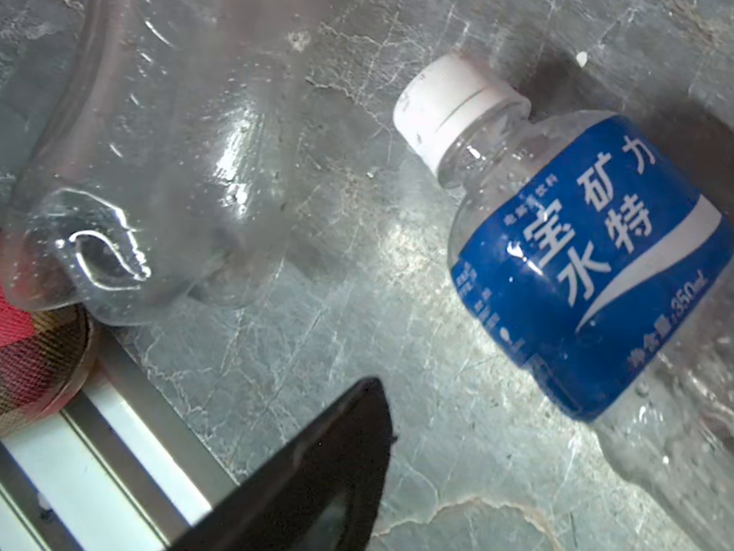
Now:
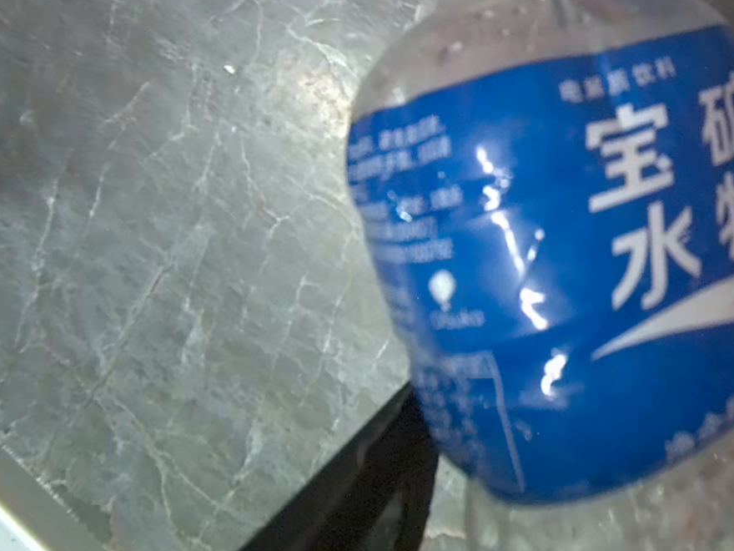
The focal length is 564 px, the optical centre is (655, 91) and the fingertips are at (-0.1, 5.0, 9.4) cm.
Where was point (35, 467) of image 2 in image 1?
[226, 461]
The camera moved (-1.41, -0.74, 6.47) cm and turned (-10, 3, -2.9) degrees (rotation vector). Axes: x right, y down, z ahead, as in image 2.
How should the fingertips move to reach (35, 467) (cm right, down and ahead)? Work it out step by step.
In image 1: (226, 461)
Lens distortion: small
Without the rotation = (226, 461) rotated by (10, -3, 2.9) degrees = (204, 324)
Disparity in x = 204 - 35 = 169 px
Pixels from centre = 204 - 655 = -451 px
Depth = (focal length * move right - pixels from centre * move ahead) / disparity = (564 * (-1.41) - (-451) * 6.47) / 169 = (-795.24 - (-2917.97)) / 169 = 2122.73 / 169 = 12.6 cm
Right of the camera: about -13.9 cm
Down from the camera: about 8.0 cm
Offset = (right, down, depth) - fingertips = (-13.9, 8.0, 12.6) - (-0.1, 5.0, 9.4) = (-13.8, 3.0, 3.2) cm
Between the fingers? no
